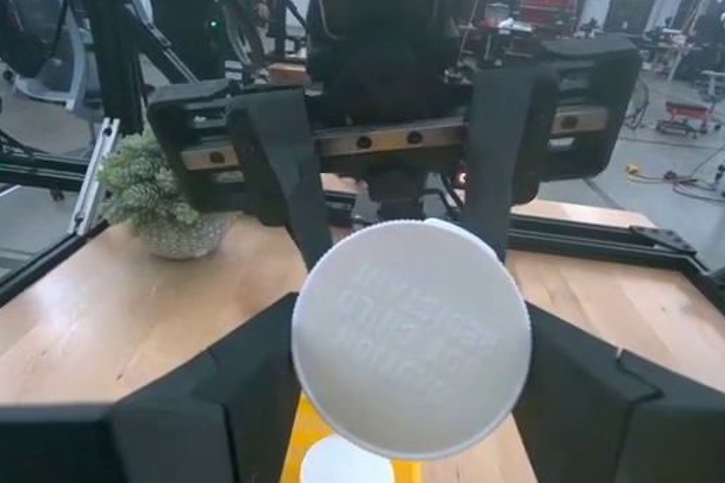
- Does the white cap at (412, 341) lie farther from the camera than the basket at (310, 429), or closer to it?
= closer
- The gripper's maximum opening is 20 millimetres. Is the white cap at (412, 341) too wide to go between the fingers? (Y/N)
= Y
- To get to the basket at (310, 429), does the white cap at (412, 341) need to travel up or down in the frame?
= down
